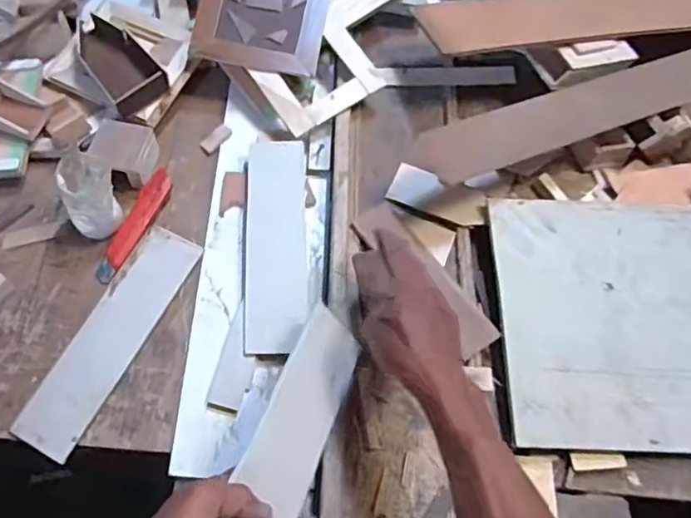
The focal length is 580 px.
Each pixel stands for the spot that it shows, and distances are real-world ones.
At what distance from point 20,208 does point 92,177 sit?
0.365ft

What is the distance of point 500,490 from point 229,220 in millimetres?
408

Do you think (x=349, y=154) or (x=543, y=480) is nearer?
(x=543, y=480)

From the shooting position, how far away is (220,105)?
2.432ft

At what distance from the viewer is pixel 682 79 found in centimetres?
73.4

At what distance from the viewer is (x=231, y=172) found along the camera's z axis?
2.280 feet

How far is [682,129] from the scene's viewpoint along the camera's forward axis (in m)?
0.705

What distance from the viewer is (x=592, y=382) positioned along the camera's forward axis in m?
0.609

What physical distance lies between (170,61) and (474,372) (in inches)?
20.19

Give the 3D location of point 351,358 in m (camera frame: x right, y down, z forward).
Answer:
(0.002, 0.094, 0.570)

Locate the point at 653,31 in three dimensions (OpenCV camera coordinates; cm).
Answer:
(36.1, -27.5, 73.5)

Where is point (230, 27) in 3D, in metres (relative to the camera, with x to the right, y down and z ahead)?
(-0.145, -0.291, 0.694)

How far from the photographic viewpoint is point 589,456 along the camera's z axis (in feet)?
1.975

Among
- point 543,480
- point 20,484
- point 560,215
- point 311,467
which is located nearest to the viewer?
point 311,467

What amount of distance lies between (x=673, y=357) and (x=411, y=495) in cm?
29.4

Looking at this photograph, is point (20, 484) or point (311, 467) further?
point (20, 484)

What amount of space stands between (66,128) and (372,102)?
1.270ft

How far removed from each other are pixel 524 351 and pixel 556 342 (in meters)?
0.034

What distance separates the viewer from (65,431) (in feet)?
1.790

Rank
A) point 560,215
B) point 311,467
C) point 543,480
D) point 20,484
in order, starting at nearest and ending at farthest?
point 311,467, point 543,480, point 560,215, point 20,484

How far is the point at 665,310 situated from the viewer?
0.650 metres

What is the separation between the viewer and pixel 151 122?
69.2 centimetres

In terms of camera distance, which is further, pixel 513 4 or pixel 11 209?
pixel 513 4
